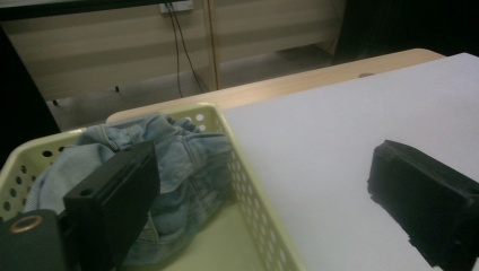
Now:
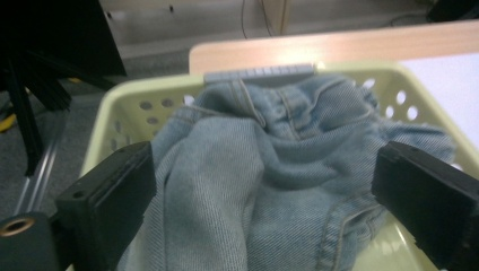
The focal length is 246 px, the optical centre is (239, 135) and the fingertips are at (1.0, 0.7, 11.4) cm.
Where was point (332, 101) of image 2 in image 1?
[153, 127]
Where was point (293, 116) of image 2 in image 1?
[134, 140]
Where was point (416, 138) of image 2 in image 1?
[202, 139]
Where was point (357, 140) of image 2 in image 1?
[170, 146]
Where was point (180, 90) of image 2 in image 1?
[70, 140]
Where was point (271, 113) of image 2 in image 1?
[121, 141]
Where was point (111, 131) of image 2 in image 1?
[16, 172]
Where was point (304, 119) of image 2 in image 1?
[140, 140]
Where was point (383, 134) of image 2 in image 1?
[184, 141]
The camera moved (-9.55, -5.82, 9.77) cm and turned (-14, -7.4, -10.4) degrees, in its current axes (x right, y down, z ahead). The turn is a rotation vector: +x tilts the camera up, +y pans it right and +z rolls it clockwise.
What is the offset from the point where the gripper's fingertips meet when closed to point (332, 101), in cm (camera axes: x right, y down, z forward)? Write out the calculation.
In image 1: (153, 127)
Lens distortion: small
Corrected for the turn = (153, 127) rotated by (14, 7.4, 10.4) degrees = (193, 54)
Parallax in x = 193 - 332 = -139 px
Pixels from centre = 193 - 239 = -46 px
Depth = (focal length * move right - pixels from centre * move ahead) / parallax = (246 * (-9.55) - (-46) * 9.77) / (-139) = (-2349.3 - (-449.42)) / (-139) = -1899.88 / (-139) = 13.7 cm
Right of the camera = (x - centre x) * depth / focal length = (332 - 239) * 13.7 / 246 = 5.2 cm
Down from the camera = (y - centre y) * depth / focal length = (101 - 135) * 13.7 / 246 = -1.9 cm
Offset = (right, down, depth) - fingertips = (5.2, -1.9, 13.7) - (1.0, 0.7, 11.4) = (4.2, -2.6, 2.3) cm
Between the fingers? no
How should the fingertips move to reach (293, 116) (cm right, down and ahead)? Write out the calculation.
In image 1: (134, 140)
Lens distortion: small
Corrected for the turn = (134, 140) rotated by (14, 7.4, 10.4) degrees = (173, 64)
Parallax in x = 173 - 293 = -120 px
Pixels from centre = 173 - 239 = -66 px
Depth = (focal length * move right - pixels from centre * move ahead) / parallax = (246 * (-9.55) - (-66) * 9.77) / (-120) = (-2349.3 - (-644.82)) / (-120) = -1704.48 / (-120) = 14.2 cm
Right of the camera = (x - centre x) * depth / focal length = (293 - 239) * 14.2 / 246 = 3.1 cm
Down from the camera = (y - centre y) * depth / focal length = (116 - 135) * 14.2 / 246 = -1.1 cm
Offset = (right, down, depth) - fingertips = (3.1, -1.1, 14.2) - (1.0, 0.7, 11.4) = (2.1, -1.8, 2.8) cm
Between the fingers? no
